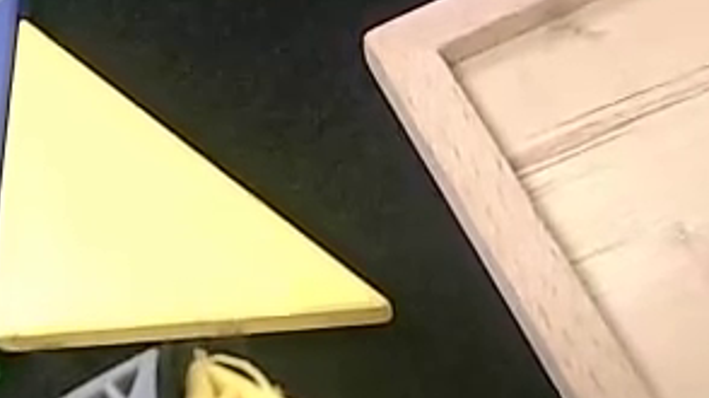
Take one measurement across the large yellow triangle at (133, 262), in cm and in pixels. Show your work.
Real size: about 3.8 cm
Edge pixels: (69, 346), (209, 165)
Apparent size = sqrt((209 - 69)^2 + (346 - 165)^2) = 229 px
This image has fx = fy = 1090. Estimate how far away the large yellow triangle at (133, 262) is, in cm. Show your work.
Distance from the camera = focal length * real size / apparent size = 1090 * 3.8 / 229 = 18.1 cm
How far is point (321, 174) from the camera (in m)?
0.19
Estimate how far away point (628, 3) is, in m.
0.19
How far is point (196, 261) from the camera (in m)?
0.18
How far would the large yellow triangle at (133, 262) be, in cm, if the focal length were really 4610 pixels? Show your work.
Distance from the camera = focal length * real size / apparent size = 4610 * 3.8 / 229 = 76.5 cm
